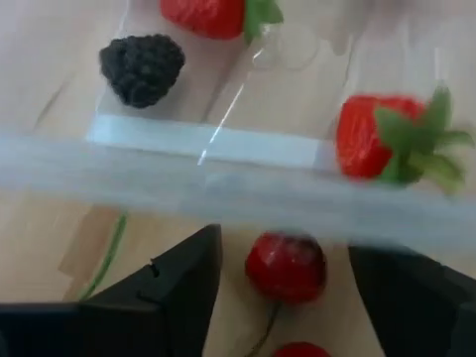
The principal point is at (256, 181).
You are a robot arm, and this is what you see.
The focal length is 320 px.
How far is the dark blackberry from the closed-fingertip point along each camera axis (x right, y down, z forward)? Report x, y, z in cm, measured from the fingertips. (-5.2, -6.3, 0.7)
